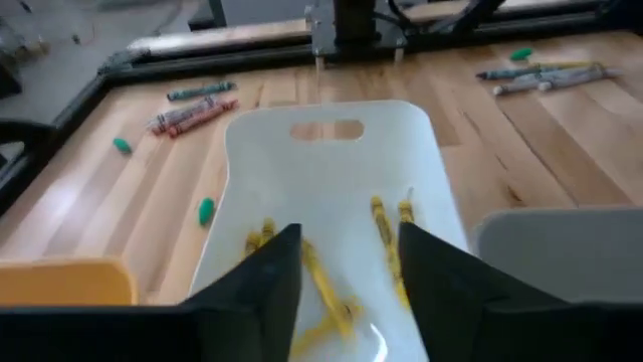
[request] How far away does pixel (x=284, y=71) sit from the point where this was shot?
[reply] 454 mm
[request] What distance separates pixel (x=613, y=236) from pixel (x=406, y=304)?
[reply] 113 mm
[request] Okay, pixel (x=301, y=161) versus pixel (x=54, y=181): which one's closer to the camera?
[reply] pixel (x=301, y=161)
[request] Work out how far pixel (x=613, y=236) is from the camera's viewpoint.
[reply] 150 mm
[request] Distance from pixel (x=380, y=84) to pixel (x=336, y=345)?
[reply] 310 mm
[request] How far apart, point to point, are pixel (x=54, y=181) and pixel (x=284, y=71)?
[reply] 299 mm
